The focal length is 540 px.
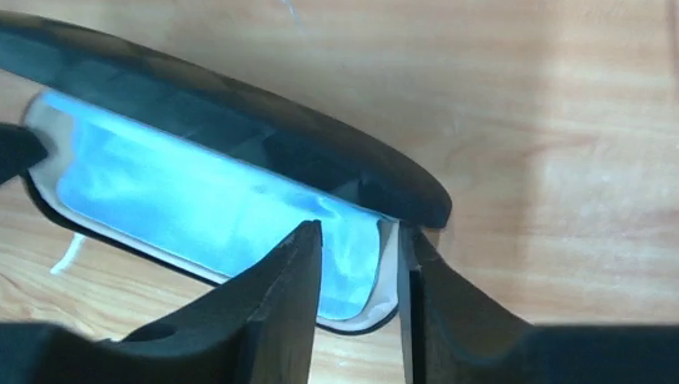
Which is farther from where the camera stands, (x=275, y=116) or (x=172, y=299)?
(x=172, y=299)

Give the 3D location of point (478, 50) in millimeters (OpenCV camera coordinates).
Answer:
(51, -52, 190)

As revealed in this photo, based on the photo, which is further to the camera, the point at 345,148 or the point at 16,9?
the point at 16,9

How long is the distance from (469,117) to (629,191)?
0.200 feet

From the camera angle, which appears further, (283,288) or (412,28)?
(412,28)

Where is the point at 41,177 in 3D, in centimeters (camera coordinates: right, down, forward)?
(-11.7, -0.6, 22.1)

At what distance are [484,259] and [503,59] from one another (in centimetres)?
7.4

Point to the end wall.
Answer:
[390, 274]

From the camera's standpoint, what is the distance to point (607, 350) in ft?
0.10

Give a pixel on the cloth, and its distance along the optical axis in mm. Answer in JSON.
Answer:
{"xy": [180, 198], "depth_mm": 206}

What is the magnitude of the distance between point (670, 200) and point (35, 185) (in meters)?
0.24

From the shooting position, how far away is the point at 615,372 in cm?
3.1

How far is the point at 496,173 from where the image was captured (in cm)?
19.4

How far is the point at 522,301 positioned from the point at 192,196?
0.13 meters

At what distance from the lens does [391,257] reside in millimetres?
195

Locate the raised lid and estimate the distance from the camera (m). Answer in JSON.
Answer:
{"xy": [192, 112], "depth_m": 0.143}

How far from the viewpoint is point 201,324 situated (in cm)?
8.0

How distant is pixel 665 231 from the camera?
17.6 centimetres

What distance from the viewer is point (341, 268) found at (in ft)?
0.66

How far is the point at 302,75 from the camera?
0.707ft
